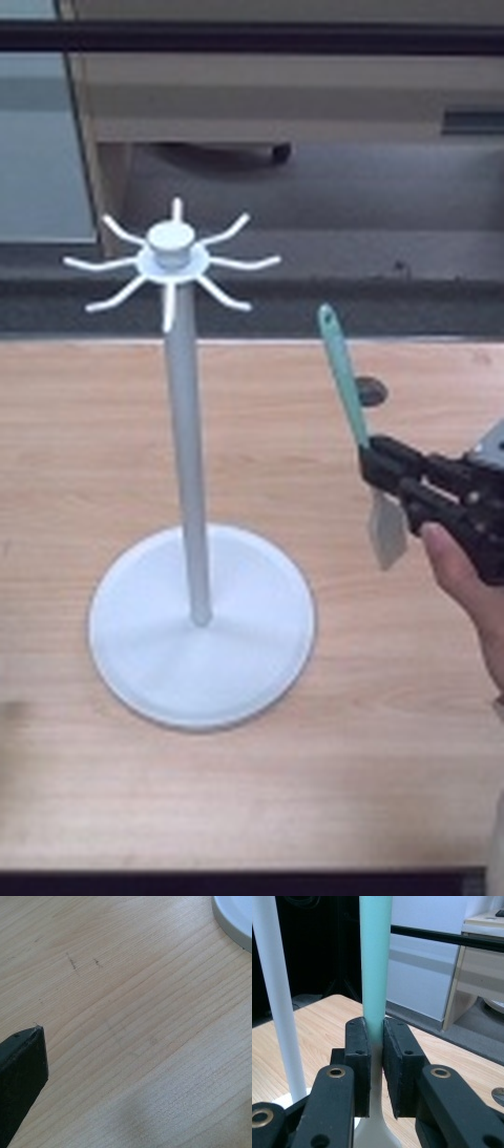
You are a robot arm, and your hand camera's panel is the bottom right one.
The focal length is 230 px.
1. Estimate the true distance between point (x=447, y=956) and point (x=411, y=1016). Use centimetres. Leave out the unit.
54
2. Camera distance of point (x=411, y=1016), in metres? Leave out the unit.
1.81
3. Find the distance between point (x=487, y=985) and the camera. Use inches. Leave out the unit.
55
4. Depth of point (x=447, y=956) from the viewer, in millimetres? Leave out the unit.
1447
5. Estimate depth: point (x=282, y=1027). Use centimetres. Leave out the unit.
20
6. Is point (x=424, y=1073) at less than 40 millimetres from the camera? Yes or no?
no
